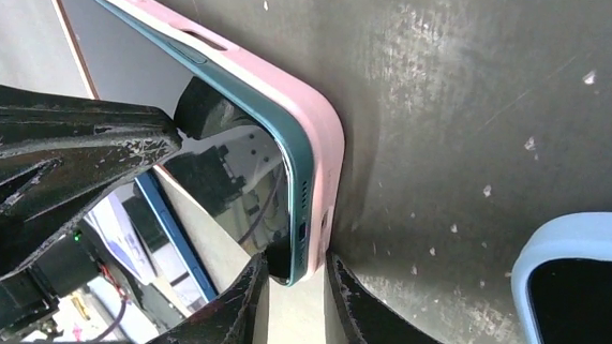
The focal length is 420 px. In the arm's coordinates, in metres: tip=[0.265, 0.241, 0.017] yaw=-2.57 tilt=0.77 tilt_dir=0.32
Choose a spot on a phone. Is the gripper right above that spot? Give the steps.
Phone: at (264, 146)
Where the gripper would land: (300, 260)
Offset right in the picture ≈ -0.003 m
Offset up in the picture ≈ 0.052 m
Picture right, in the arm's axes = (cos(yaw), sin(yaw)) = (cos(-2.57), sin(-2.57)) = (-0.841, -0.541)
Picture up, in the arm's axes = (-sin(yaw), cos(yaw)) = (0.541, -0.841)
Move = offset right · picture right + offset up · picture up = -0.003 · (-0.841, -0.541) + 0.052 · (0.541, -0.841) = (0.031, -0.042) m
New position = tip + move = (0.265, 0.241) + (0.031, -0.042) = (0.296, 0.199) m
Length of the move = √(0.031² + (-0.042)²) = 0.052 m
Lined up (within 0.02 m)? 0.052 ≥ 0.02, so no
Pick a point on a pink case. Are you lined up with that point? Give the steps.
Pink case: at (312, 109)
Where the gripper would land: (300, 260)
Offset right in the picture ≈ 0.006 m
Offset up in the picture ≈ 0.061 m
Picture right, in the arm's axes = (cos(yaw), sin(yaw)) = (cos(-2.57), sin(-2.57)) = (-0.841, -0.541)
Picture up, in the arm's axes = (-sin(yaw), cos(yaw)) = (0.541, -0.841)
Move = offset right · picture right + offset up · picture up = 0.006 · (-0.841, -0.541) + 0.061 · (0.541, -0.841) = (0.028, -0.055) m
New position = tip + move = (0.265, 0.241) + (0.028, -0.055) = (0.293, 0.186) m
Length of the move = √(0.028² + (-0.055)²) = 0.062 m
Lined up (within 0.02 m)? 0.062 ≥ 0.02, so no
